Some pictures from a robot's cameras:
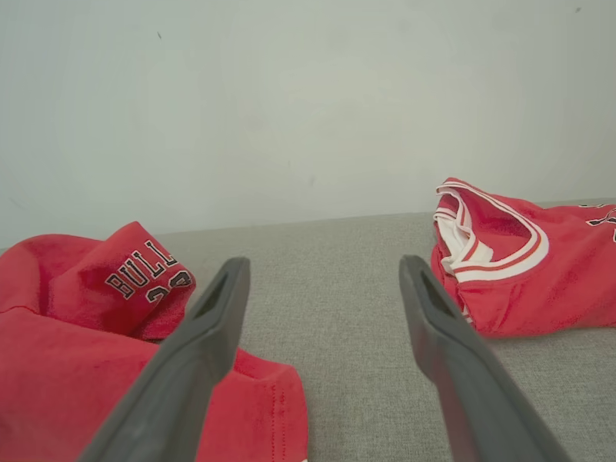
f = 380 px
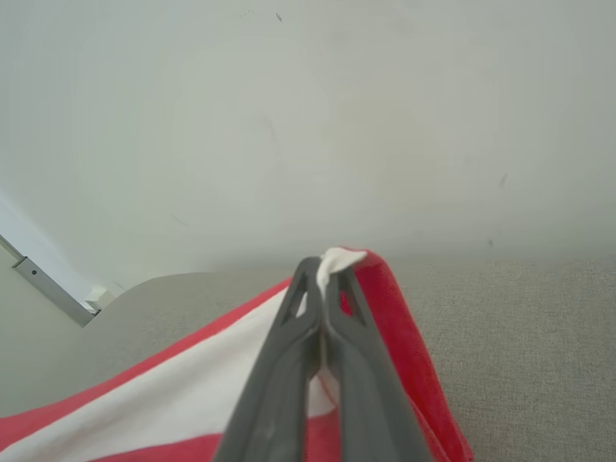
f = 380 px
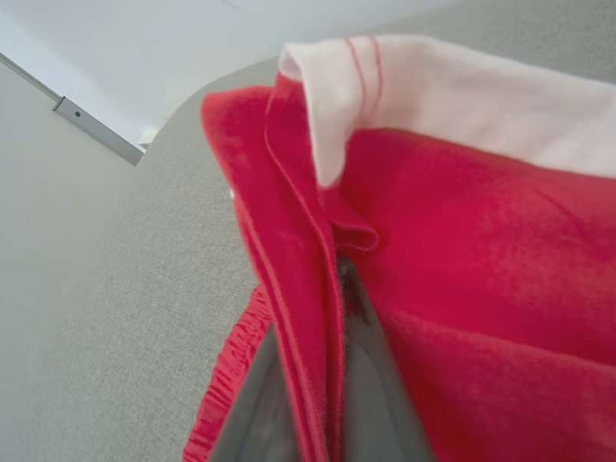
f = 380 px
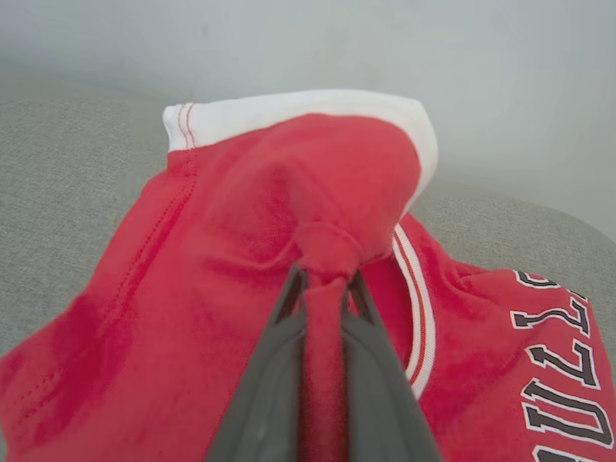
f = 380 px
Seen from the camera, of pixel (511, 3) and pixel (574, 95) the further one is pixel (574, 95).
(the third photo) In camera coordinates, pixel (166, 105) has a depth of 68.0 cm.
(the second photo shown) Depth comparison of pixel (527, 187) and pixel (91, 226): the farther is pixel (91, 226).
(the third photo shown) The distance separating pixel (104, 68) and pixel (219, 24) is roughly 29.7 cm.
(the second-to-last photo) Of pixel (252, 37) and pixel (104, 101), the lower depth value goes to pixel (252, 37).
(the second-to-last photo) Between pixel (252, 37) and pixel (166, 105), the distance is 27.4 cm.
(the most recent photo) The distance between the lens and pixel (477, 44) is 34.9 cm.
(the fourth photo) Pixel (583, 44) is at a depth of 32.6 cm.
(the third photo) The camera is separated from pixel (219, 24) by 47.6 cm.
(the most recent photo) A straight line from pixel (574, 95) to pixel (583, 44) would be 5.9 cm long.
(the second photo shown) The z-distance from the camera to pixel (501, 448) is 18.4 cm.
